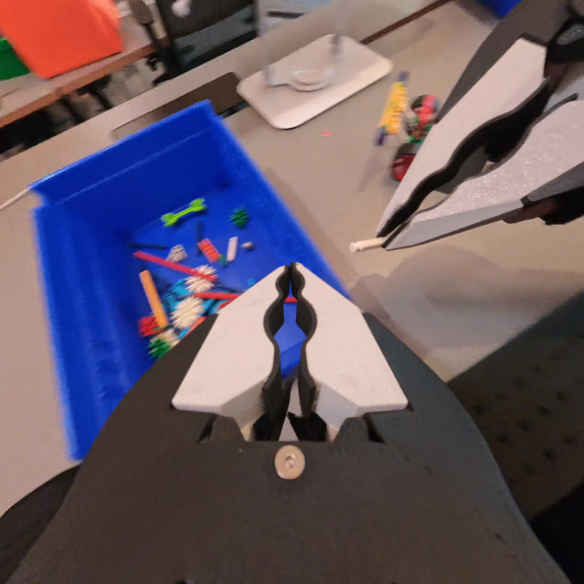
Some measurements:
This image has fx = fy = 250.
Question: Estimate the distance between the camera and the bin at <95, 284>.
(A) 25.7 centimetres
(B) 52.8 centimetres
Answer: (A)

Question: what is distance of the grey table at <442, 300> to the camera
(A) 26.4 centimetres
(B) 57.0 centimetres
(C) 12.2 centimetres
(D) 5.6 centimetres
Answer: (A)

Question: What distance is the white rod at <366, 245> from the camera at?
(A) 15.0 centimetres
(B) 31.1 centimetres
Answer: (A)

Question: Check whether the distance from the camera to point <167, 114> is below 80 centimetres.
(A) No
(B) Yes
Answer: (B)

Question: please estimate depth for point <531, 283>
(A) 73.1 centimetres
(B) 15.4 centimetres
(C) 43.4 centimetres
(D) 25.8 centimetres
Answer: (D)

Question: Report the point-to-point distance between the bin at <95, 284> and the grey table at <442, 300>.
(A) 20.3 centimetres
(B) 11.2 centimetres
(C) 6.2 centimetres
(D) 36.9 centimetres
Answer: (D)

